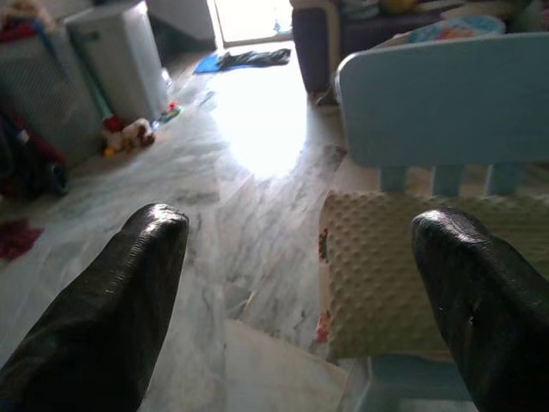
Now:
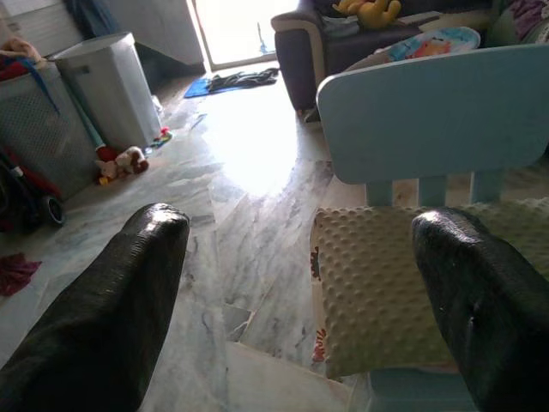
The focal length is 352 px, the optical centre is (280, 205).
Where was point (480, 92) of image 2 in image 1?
[509, 79]
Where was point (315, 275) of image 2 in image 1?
[322, 257]
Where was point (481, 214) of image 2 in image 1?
[496, 206]
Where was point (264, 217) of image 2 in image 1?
[270, 199]
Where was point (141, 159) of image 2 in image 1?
[148, 132]
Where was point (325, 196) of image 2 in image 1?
[333, 181]
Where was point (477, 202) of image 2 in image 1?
[492, 195]
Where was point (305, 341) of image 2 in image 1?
[304, 323]
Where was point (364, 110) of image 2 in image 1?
[386, 91]
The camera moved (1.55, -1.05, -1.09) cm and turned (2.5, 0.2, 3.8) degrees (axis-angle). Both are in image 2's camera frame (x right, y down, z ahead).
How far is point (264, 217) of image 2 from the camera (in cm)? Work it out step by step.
Same point in image 1: (270, 199)
Lens distortion: small
Corrected for the turn = (270, 199) rotated by (-2.5, -0.2, -3.8) degrees = (269, 215)
Disparity in x = 269 − 264 = 5 px, too small to triangulate
Depth by eye ≈ 132.2 cm
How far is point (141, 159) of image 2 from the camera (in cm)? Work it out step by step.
Same point in image 1: (148, 132)
Lens distortion: small
Corrected for the turn = (148, 132) rotated by (-2.5, -0.2, -3.8) degrees = (144, 157)
Disparity in x = 144 − 141 = 3 px, too small to triangulate
Depth by eye ≈ 176.5 cm
